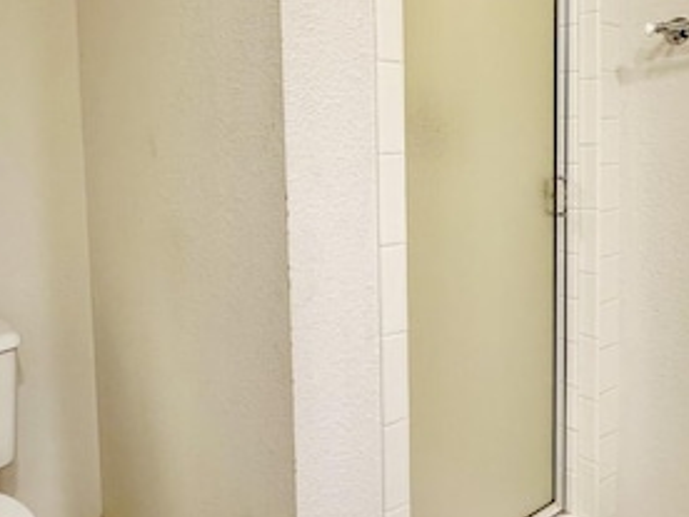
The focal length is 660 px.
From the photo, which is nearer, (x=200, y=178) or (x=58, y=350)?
(x=200, y=178)

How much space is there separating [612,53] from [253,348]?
112cm

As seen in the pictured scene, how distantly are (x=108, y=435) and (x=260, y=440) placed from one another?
926 mm

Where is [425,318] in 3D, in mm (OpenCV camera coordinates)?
(174, 129, 1407)

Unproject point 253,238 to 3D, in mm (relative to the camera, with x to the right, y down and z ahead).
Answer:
(-146, -31, 1069)

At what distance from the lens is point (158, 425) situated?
1.50 meters

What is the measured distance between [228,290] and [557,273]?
90 centimetres

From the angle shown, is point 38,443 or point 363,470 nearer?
point 363,470

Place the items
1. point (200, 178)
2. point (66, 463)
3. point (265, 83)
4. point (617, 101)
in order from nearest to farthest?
1. point (265, 83)
2. point (200, 178)
3. point (617, 101)
4. point (66, 463)

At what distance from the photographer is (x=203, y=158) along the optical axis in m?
1.20

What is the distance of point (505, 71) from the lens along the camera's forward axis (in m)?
1.51

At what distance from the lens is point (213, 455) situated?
4.15 ft

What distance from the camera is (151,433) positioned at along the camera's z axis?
1547mm

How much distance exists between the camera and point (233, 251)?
3.70 ft

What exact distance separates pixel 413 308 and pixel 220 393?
0.43 metres

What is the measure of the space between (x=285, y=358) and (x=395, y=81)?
0.49m

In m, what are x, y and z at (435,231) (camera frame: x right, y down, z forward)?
(0.20, -0.06, 1.42)

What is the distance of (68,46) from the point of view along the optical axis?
1.81 meters

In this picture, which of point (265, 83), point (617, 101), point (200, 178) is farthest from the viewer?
point (617, 101)

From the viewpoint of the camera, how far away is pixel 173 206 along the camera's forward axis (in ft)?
4.37

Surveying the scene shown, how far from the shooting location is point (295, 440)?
1.02m

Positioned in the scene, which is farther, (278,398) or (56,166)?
(56,166)

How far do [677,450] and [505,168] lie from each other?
79 centimetres
